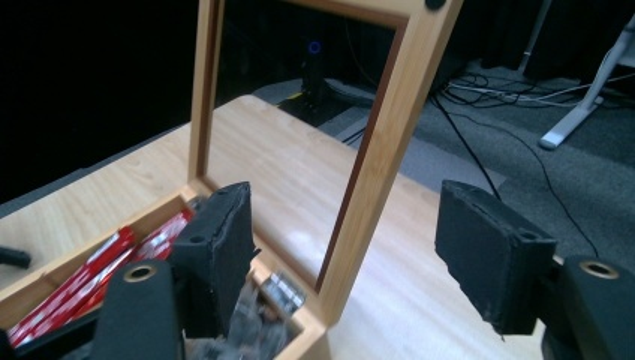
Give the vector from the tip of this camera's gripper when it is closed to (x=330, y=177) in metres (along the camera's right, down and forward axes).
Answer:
(0.002, -0.008, 0.149)

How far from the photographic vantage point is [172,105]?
1.41 metres

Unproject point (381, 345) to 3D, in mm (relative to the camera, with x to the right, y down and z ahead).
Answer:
(59, 152, 297)

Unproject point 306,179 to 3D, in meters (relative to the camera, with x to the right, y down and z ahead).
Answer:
(-0.009, 0.000, 0.273)

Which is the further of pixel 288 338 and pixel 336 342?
pixel 336 342

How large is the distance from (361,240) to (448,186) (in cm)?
11.9

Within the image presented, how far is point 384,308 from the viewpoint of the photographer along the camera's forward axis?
1.058 feet

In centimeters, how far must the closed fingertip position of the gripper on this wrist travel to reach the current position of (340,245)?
11.3

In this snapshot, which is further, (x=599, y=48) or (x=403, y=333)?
(x=599, y=48)

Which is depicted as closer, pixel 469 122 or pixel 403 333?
pixel 403 333

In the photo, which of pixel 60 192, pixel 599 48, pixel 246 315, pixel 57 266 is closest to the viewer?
pixel 246 315

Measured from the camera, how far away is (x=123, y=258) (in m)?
0.30

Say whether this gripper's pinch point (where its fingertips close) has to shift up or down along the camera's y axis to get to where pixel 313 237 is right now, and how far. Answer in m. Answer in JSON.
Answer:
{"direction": "down", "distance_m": 0.039}

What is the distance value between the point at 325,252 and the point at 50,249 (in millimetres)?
380

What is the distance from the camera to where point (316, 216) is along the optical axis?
0.26 meters

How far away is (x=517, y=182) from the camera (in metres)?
1.28

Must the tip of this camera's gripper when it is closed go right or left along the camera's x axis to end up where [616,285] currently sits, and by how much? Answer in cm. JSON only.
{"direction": "right", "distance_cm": 4.4}

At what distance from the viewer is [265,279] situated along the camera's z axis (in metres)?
0.27

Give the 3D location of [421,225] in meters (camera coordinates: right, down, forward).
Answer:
(0.125, 0.055, 0.389)

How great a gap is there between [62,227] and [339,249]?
416mm

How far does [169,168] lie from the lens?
50.1 centimetres

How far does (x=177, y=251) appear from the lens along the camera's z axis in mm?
68

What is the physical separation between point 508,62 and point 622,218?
1.11 metres

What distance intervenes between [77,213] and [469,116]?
1623 millimetres

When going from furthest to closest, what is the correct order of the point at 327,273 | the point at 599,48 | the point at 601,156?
the point at 599,48 → the point at 601,156 → the point at 327,273

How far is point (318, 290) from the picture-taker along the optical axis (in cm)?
24.2

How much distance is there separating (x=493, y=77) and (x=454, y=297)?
187.5 centimetres
